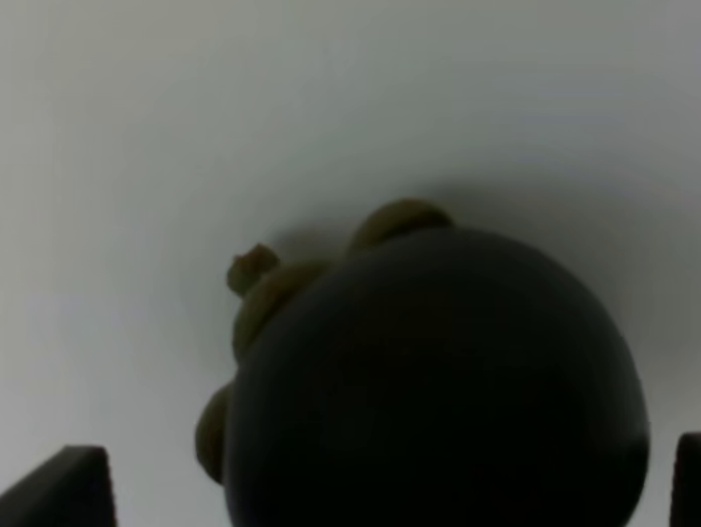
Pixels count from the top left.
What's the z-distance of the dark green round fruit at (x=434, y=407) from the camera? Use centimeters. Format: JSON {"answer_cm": 10.8}
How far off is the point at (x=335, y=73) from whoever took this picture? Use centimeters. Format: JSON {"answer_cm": 14.7}
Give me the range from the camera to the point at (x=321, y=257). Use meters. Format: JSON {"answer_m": 0.158}
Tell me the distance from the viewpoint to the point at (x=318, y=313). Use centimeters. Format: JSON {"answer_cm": 12.0}
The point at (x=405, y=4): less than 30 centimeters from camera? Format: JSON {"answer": true}
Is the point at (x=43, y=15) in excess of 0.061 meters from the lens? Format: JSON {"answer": true}
